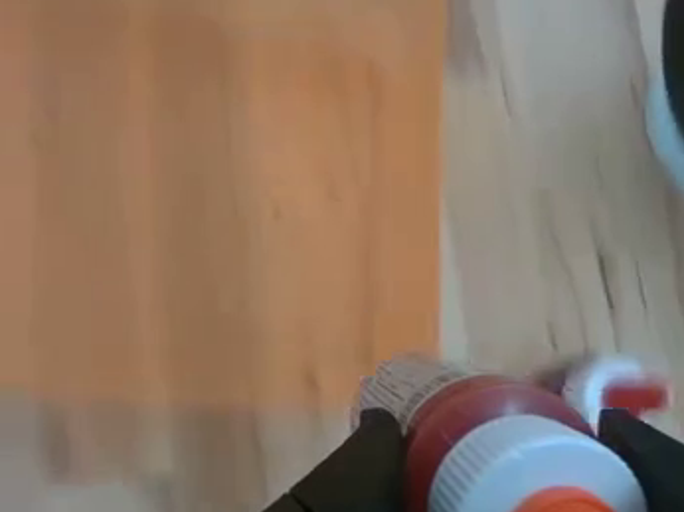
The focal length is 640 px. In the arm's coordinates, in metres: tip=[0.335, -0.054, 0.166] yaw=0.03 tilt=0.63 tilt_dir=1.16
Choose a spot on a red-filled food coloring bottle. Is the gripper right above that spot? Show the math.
Red-filled food coloring bottle: at (511, 489)
Spot straight below the gripper: (503, 432)
Offset right in the image ~ -0.010 m
Offset up in the image ~ -0.009 m
Image right, in the arm's axes = (cos(yaw), sin(yaw)) = (cos(0.03), sin(0.03)) = (1.000, 0.030)
Image up, in the arm's axes = (-sin(yaw), cos(yaw)) = (-0.030, 1.000)
Move = offset right * image right + offset up * image up = -0.010 * (1.000, 0.030) + (-0.009) * (-0.030, 1.000) = (-0.010, -0.009) m
New position = tip + move = (0.335, -0.054) + (-0.010, -0.009) = (0.325, -0.063) m
Length of the move = sqrt((-0.010)**2 + (-0.009)**2) = 0.013 m
Lined up (within 0.02 m)? 0.013 < 0.02, so yes
